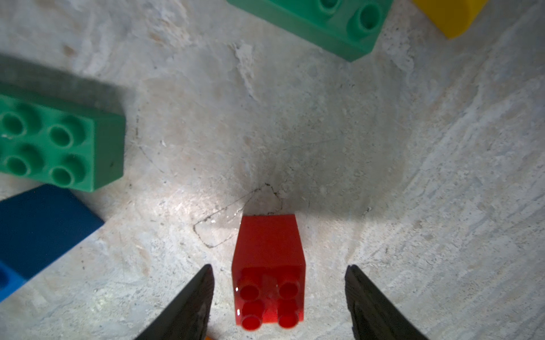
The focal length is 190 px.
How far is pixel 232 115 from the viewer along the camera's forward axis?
0.099m

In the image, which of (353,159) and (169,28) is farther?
(353,159)

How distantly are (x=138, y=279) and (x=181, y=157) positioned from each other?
0.280 feet

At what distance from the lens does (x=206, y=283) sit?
8.5 cm

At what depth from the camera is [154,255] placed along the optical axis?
12.0 centimetres

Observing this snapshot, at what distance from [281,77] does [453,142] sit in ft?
0.344

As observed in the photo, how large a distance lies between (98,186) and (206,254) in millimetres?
67

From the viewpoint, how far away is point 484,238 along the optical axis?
0.434 feet

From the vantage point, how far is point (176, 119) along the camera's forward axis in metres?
0.098

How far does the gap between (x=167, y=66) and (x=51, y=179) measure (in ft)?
0.219

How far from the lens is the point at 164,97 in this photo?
9.5 cm

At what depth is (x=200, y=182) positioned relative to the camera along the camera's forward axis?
0.355ft

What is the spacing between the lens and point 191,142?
0.334 feet

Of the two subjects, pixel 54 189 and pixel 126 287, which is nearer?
pixel 54 189

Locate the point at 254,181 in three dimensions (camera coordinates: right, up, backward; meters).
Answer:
(-0.013, -0.007, -0.110)

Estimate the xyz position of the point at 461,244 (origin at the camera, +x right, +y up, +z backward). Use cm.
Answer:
(12.7, -5.0, -13.2)

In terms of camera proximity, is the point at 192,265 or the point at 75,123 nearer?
the point at 75,123

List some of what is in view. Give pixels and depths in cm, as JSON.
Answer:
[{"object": "grey marbled tabletop", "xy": [413, 176], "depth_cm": 11.5}]
